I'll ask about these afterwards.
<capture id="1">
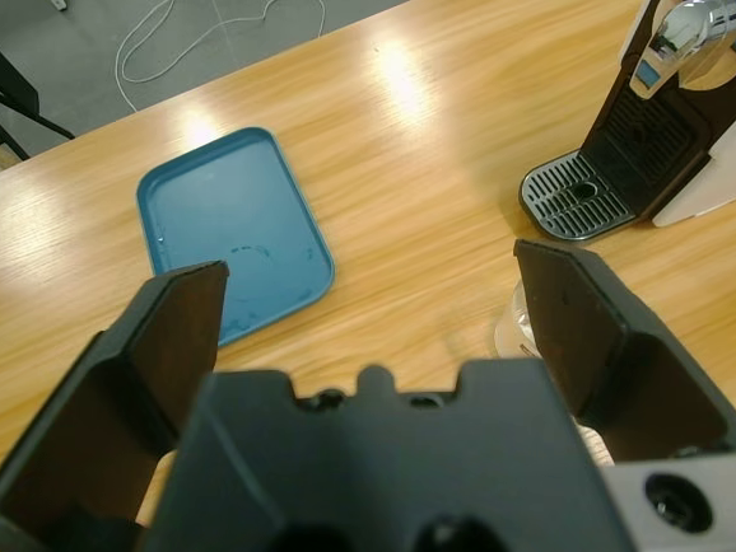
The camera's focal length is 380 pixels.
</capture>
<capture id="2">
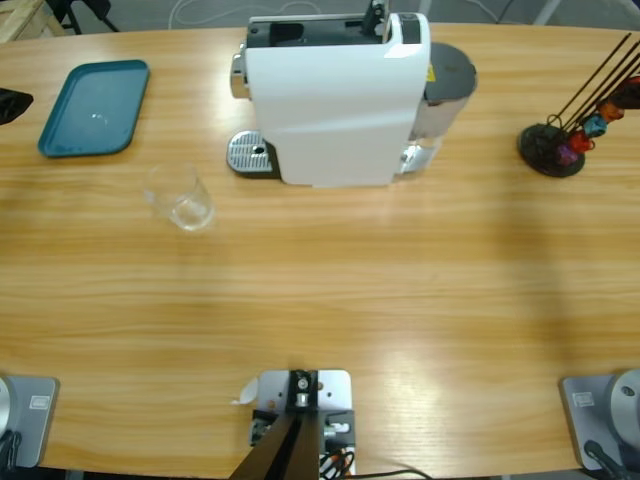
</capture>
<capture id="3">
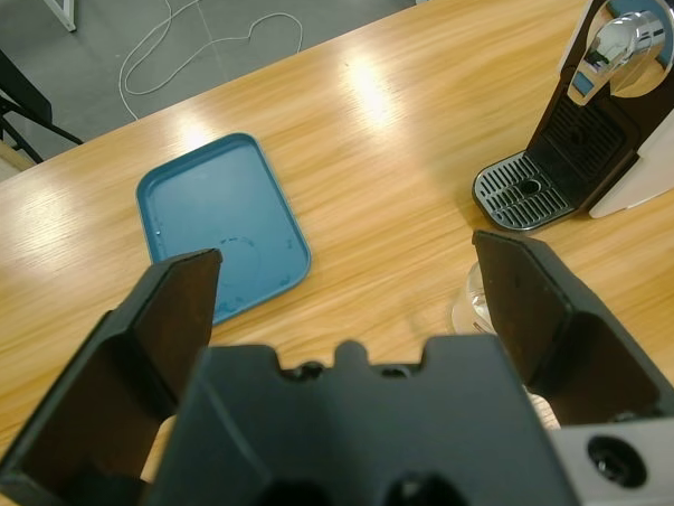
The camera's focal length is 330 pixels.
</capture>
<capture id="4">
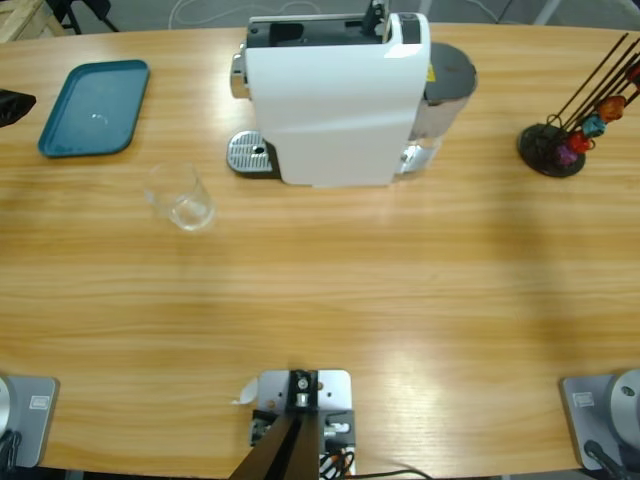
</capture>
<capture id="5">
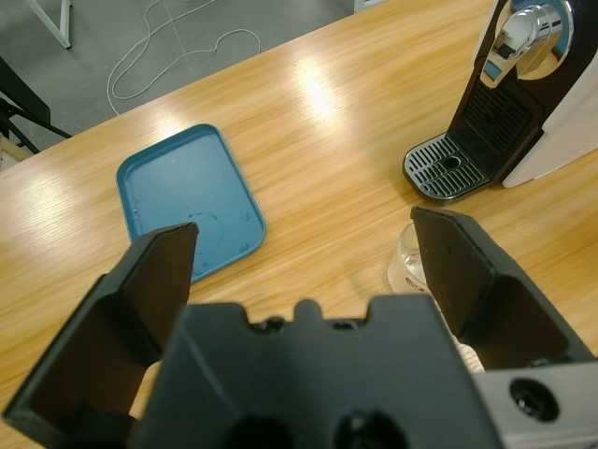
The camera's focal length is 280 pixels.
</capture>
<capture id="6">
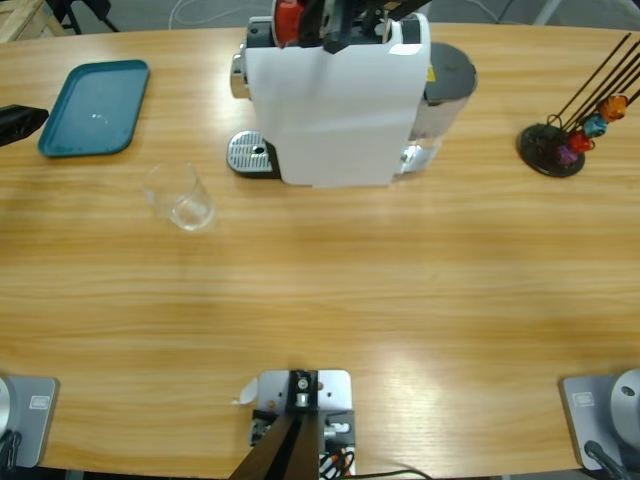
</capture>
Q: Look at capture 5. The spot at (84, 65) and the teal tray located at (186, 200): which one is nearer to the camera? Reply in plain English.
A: It looks like the teal tray located at (186, 200) is nearer.
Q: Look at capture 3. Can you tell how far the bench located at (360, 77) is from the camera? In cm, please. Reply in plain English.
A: Depth: 47.8 centimeters.
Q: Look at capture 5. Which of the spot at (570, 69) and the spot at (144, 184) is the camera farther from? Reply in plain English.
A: I think the spot at (144, 184).
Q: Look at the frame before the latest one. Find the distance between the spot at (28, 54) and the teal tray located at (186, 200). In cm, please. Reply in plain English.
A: approx 292.8 centimeters
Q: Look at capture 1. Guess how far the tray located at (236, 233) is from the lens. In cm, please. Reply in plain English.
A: I'd estimate 40.3 centimeters.
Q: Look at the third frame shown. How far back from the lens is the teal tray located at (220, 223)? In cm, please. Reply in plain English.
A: Estimated at 41.0 centimeters.
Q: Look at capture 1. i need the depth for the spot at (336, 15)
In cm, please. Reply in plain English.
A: 167.2 centimeters from the camera.
